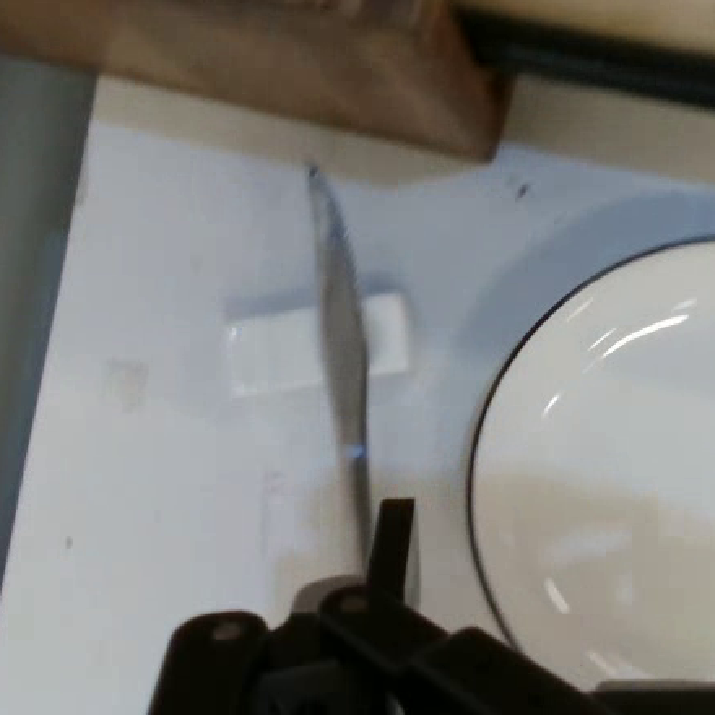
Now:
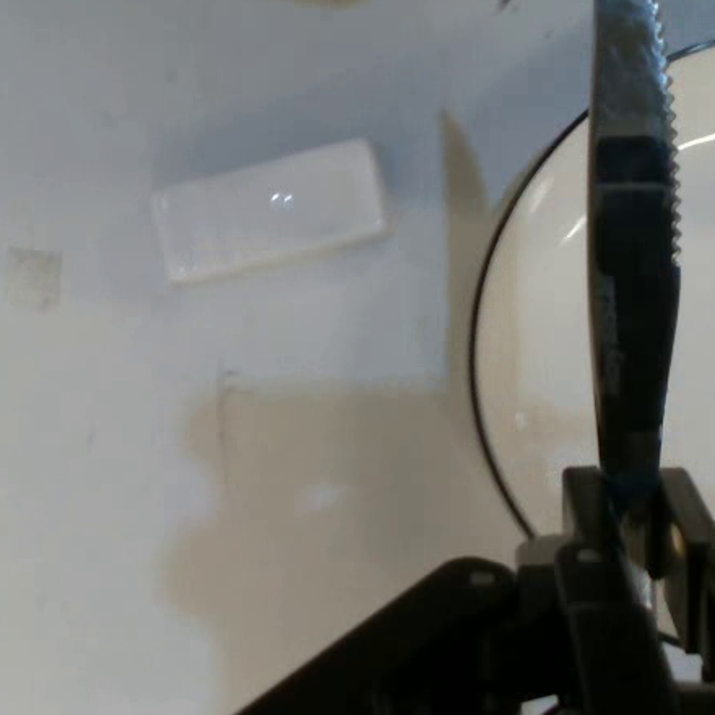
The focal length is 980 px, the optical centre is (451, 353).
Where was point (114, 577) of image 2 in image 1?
[159, 640]
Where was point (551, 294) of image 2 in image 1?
[541, 434]
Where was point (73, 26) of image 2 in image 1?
[182, 188]
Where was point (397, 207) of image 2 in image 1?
[422, 350]
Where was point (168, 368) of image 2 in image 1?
[223, 466]
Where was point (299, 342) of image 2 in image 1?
[332, 454]
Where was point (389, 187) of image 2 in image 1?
[417, 333]
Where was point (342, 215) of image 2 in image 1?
[374, 355]
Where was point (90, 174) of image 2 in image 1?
[181, 304]
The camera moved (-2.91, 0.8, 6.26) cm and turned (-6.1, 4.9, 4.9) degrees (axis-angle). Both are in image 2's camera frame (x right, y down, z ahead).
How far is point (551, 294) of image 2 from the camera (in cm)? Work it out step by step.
In image 1: (541, 434)
Lens distortion: small
Without the rotation = (541, 434) rotated by (6.1, -4.9, -4.9) degrees = (459, 325)
Parallax in x = 459 - 551 = -92 px
Pixels from centre = 459 - 451 = 8 px
Depth = (focal length · move right - pixels from centre · move ahead) / parallax = (980 · (-2.91) - 8 · 6.26) / (-92) = (-2851.8 - 50.08) / (-92) = -2901.88 / (-92) = 31.5 cm
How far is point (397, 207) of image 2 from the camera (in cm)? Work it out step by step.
In image 1: (422, 350)
Lens distortion: small
Without the rotation = (422, 350) rotated by (6.1, -4.9, -4.9) degrees = (333, 251)
Parallax in x = 333 - 397 = -64 px
Pixels from centre = 333 - 451 = -118 px
Depth = (focal length · move right - pixels from centre · move ahead) / parallax = (980 · (-2.91) - (-118) · 6.26) / (-64) = (-2851.8 - (-738.68)) / (-64) = -2113.12 / (-64) = 33.0 cm
